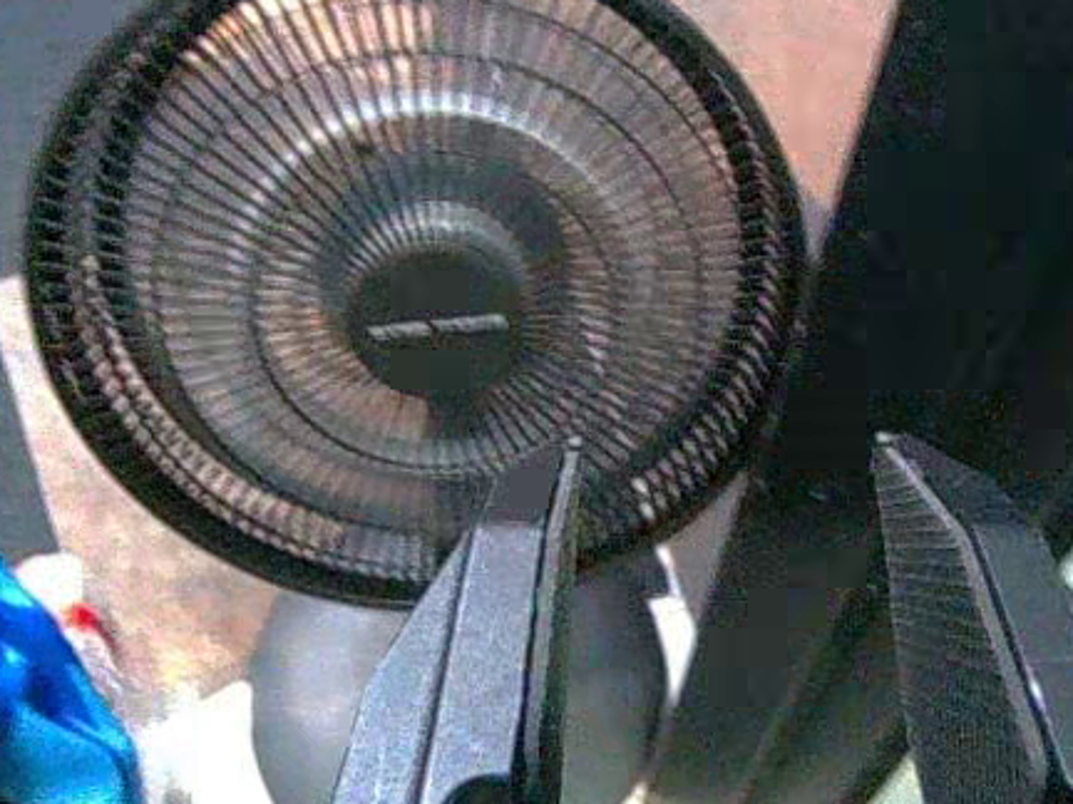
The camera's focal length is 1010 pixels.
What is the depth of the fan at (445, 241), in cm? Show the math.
Physical span ≈ 33.7 cm
Edges: (39, 341), (782, 160)
Span in the image = √((782 - 39)² + (341 - 160)²) = 765 px
Distance = focal length · physical span / span in the image = 1010 · 33.7 / 765 = 44.5 cm
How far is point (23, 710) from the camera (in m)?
0.28
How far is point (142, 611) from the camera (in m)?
0.84
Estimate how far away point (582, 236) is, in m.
0.47
